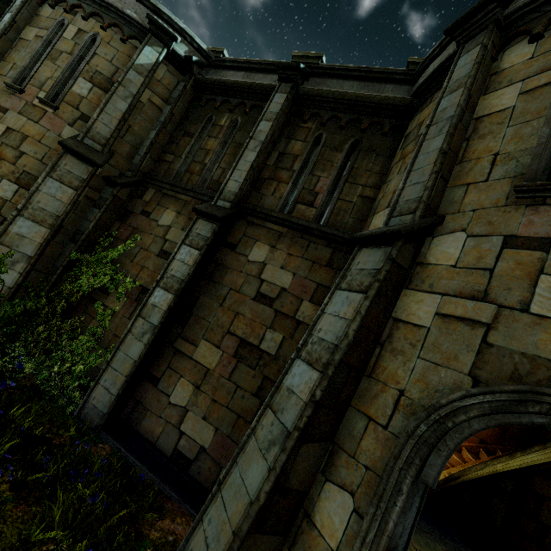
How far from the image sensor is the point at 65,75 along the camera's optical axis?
769 cm

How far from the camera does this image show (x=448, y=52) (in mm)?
5512

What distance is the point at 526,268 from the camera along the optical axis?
2.97 metres

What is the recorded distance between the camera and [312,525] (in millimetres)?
3158

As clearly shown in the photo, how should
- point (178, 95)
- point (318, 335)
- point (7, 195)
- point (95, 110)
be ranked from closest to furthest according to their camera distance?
point (318, 335) < point (7, 195) < point (95, 110) < point (178, 95)

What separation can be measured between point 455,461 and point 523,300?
778cm

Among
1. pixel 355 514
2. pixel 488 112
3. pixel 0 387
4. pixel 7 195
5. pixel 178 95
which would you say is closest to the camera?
pixel 355 514

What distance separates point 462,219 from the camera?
3.78m

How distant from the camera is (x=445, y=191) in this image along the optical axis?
4191 millimetres

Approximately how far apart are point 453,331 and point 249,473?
2980 mm

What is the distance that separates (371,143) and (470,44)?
7.61ft

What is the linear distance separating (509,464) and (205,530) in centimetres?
792

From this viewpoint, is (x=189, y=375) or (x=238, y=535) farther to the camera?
(x=189, y=375)

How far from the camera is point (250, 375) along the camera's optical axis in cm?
556

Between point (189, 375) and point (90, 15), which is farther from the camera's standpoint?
point (90, 15)

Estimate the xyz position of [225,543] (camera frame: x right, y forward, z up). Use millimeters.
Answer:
(-559, 3057, -2975)

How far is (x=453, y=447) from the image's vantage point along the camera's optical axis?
2805 millimetres

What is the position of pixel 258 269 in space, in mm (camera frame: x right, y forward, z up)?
(-391, 6414, 150)

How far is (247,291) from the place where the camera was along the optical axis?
6.27 meters

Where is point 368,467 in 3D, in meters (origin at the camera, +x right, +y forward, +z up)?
(1.02, 3.05, -2.12)

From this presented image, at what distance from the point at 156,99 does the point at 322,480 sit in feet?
34.0

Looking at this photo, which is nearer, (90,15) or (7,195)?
(7,195)

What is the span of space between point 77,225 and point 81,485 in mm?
6416
